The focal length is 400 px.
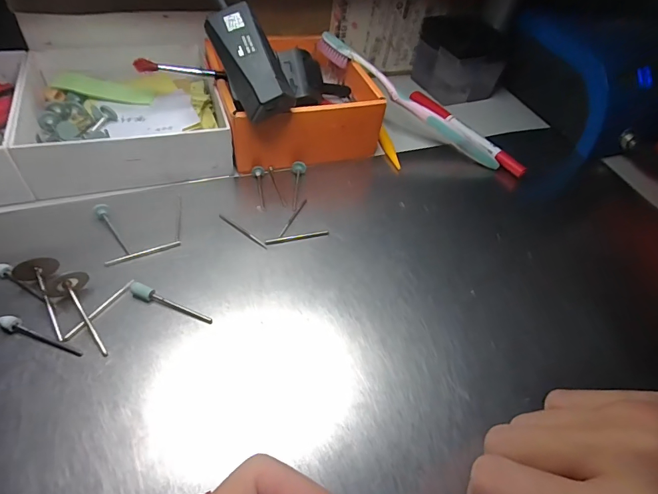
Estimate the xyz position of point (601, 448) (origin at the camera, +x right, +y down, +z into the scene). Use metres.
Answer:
(0.086, 0.063, 0.125)

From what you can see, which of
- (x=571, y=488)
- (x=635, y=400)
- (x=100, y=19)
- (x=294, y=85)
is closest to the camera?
(x=571, y=488)

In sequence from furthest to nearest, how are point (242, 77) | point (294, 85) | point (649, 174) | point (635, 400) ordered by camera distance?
point (649, 174) → point (294, 85) → point (242, 77) → point (635, 400)

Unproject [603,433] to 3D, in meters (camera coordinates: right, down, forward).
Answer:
(0.088, 0.060, 0.127)

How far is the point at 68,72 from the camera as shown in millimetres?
319

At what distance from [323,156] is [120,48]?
0.636 feet

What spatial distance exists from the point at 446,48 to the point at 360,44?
0.085 m

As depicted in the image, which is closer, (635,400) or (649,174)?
(635,400)

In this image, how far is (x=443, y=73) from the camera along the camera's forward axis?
0.400 metres

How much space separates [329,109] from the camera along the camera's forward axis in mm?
289

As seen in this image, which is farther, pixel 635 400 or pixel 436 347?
pixel 436 347

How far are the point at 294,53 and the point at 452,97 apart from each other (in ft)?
0.663

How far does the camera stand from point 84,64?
32.4 cm

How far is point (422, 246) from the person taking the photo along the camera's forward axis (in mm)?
390

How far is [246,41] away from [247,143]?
2.62 inches

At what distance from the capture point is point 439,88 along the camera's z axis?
0.412m

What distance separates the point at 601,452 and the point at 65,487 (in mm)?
199

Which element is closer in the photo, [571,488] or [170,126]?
[571,488]

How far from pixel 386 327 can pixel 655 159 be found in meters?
0.294

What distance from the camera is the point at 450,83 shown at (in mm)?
400

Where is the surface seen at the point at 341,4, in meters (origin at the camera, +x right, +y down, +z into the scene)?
(0.012, -0.223, 0.364)

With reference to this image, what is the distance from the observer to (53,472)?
0.165 meters

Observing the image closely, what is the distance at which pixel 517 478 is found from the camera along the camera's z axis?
126mm
